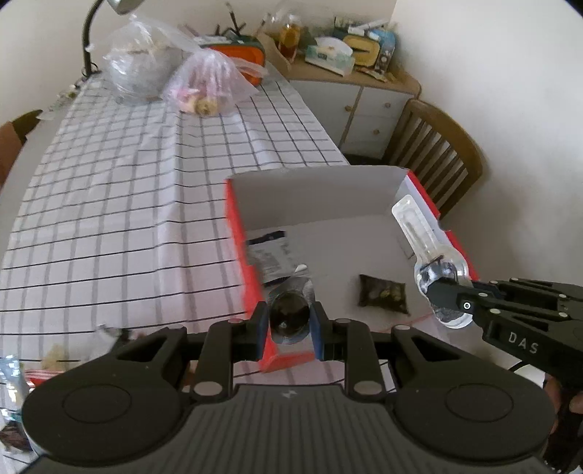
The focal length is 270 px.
**Find the distance between pixel (290, 33) and the camera. No need to be exact. Spell it out.**
Seventy-one centimetres

**Depth to pixel (203, 293), please. No need to be exact. Spell it out.**
Thirty-three centimetres

**Which object has the greater depth, pixel (340, 293) or pixel (196, 324)?**
Pixel (340, 293)

**What's the depth to pixel (83, 143)? No need to be exact. Spell it out.**
Forty-five centimetres

**What depth would a depth sensor at the camera report for pixel (196, 325)? No need to be exact. Spell it out.**
Thirty-one centimetres

